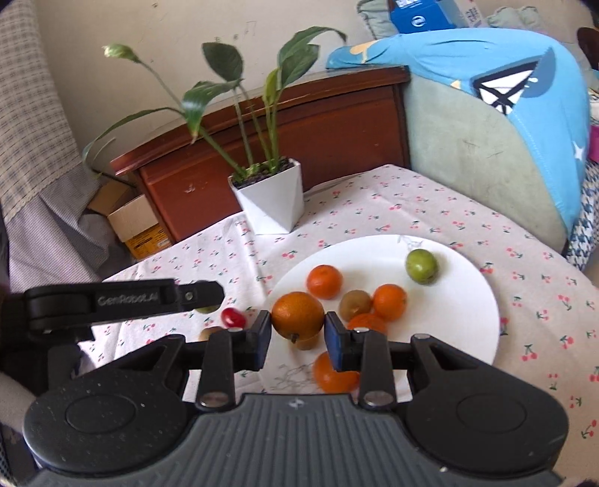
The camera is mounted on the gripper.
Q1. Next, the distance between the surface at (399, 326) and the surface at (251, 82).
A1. 739 mm

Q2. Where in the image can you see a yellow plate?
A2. Can't see any yellow plate

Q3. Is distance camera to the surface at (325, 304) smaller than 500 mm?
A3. Yes

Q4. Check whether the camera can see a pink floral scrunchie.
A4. No

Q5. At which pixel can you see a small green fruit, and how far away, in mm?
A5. (421, 265), 220 mm

